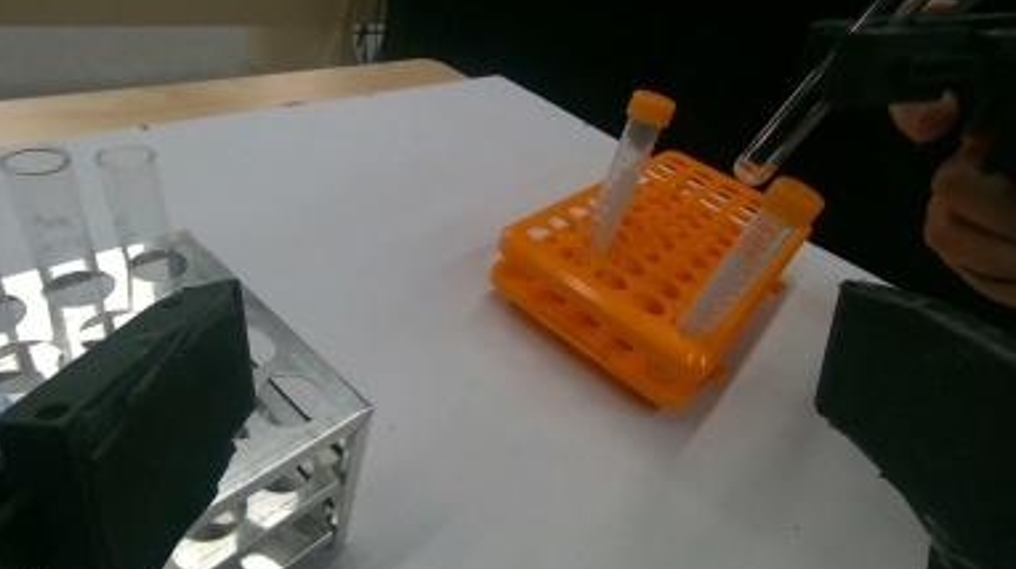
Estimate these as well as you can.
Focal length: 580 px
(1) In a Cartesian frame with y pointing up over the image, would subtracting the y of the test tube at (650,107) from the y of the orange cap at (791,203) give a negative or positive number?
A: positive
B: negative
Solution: B: negative
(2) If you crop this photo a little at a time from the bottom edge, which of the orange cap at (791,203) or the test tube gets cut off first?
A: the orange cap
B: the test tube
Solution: A: the orange cap
